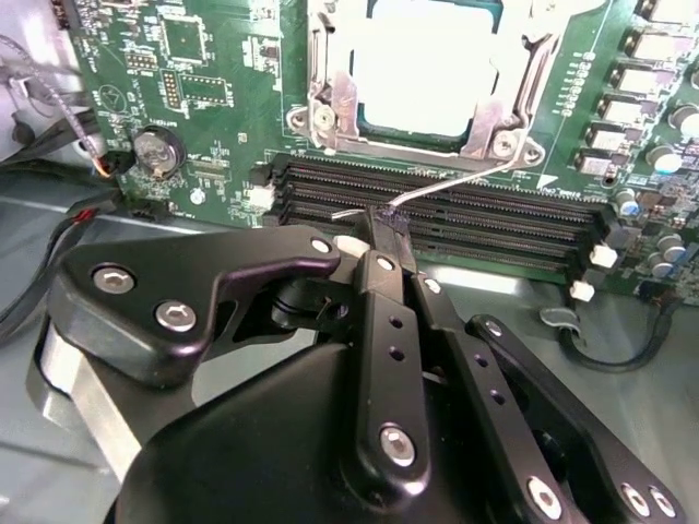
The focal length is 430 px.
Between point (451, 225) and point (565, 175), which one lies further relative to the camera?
point (451, 225)

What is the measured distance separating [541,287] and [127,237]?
8.18 inches

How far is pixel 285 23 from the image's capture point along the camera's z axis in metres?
0.154

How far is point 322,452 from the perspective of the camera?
0.064m

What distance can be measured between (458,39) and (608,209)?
9.1 centimetres

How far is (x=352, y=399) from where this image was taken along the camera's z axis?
7.2 cm

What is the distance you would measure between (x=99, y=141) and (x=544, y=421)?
23.7 centimetres

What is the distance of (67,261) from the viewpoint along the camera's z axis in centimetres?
7.1

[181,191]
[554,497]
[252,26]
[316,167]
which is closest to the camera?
[554,497]

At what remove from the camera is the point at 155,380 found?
68mm

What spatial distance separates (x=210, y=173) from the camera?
0.670ft

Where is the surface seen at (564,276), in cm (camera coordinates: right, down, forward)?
(10.1, 0.8, 20.0)

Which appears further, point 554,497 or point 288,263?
point 288,263

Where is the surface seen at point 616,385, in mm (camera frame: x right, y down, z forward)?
(108, 51, 172)

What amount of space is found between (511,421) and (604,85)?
0.412ft

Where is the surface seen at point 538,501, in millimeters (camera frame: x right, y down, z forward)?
(28, 36, 64)

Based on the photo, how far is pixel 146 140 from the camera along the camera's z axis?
191 mm

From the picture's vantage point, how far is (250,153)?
7.57 inches

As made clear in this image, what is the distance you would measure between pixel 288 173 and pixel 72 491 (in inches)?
5.39

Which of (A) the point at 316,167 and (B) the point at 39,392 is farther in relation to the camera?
(A) the point at 316,167

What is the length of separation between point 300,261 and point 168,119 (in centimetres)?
12.6

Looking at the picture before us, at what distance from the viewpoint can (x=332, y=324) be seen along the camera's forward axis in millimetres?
112

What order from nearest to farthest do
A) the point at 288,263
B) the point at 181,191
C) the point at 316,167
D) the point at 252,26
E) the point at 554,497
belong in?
1. the point at 554,497
2. the point at 288,263
3. the point at 252,26
4. the point at 316,167
5. the point at 181,191
